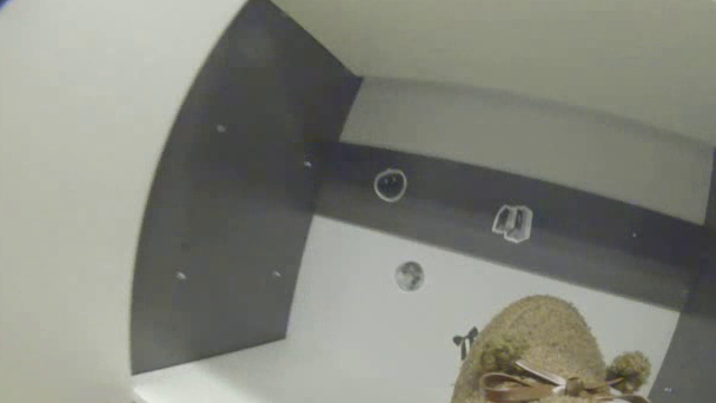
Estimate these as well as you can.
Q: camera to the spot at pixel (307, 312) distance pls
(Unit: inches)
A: 20 inches
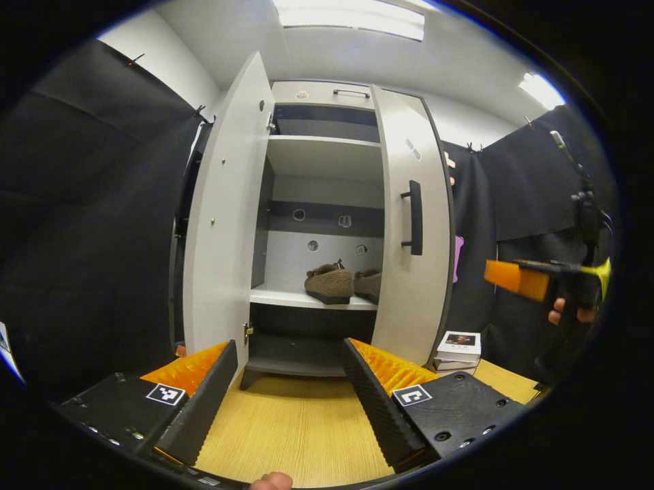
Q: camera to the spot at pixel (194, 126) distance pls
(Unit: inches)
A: 37 inches
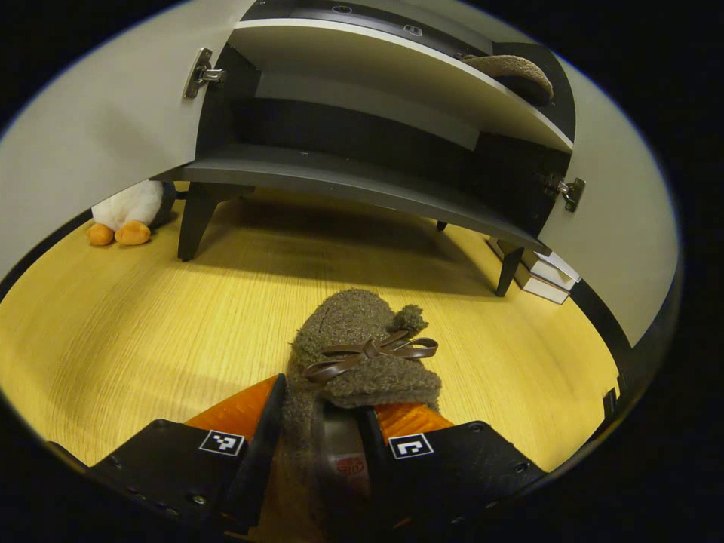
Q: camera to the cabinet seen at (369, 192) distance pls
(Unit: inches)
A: 8 inches
